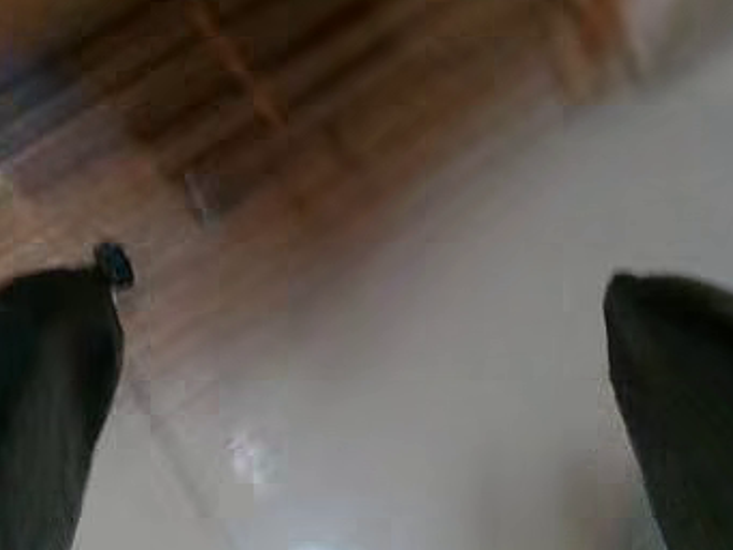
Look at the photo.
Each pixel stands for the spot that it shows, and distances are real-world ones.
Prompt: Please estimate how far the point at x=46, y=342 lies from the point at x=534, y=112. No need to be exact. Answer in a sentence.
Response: That's roughly 0.79 m.

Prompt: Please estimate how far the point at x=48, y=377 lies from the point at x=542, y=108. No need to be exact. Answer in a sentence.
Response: That's roughly 0.80 m.

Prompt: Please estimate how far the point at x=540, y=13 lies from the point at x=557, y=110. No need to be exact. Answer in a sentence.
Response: That's roughly 0.10 m.

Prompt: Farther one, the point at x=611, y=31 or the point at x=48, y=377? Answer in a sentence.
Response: I think the point at x=611, y=31.

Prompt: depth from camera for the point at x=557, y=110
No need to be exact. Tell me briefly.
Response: Roughly 0.83 m.

